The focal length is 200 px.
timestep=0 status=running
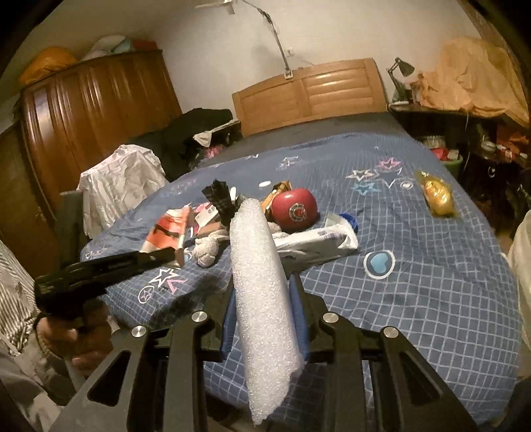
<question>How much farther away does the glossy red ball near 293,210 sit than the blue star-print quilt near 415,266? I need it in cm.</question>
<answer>15.1</answer>
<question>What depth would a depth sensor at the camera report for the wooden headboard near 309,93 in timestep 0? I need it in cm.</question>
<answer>157.7</answer>
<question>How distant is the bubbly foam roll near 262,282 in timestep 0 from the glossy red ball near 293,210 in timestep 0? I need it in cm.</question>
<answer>23.6</answer>
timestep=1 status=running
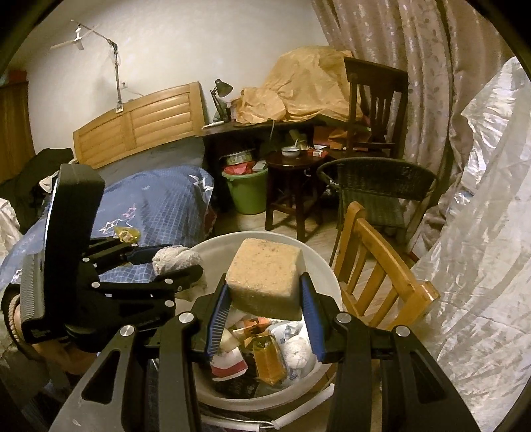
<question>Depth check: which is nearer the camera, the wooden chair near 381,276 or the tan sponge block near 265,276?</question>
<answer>tan sponge block</answer>
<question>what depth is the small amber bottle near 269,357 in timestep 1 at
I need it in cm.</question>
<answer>29.0</answer>
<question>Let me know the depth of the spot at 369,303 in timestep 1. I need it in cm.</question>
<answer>35.3</answer>
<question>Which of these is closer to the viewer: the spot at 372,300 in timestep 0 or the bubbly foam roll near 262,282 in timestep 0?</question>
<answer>bubbly foam roll near 262,282 in timestep 0</answer>
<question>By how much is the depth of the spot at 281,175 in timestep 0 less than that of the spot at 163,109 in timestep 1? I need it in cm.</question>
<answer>86.6</answer>
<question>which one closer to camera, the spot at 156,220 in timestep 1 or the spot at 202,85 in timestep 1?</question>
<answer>spot at 156,220 in timestep 1</answer>
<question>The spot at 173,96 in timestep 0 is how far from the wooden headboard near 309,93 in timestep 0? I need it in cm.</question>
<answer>179.5</answer>
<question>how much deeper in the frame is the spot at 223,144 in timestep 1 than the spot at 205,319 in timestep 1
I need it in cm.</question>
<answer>121.7</answer>
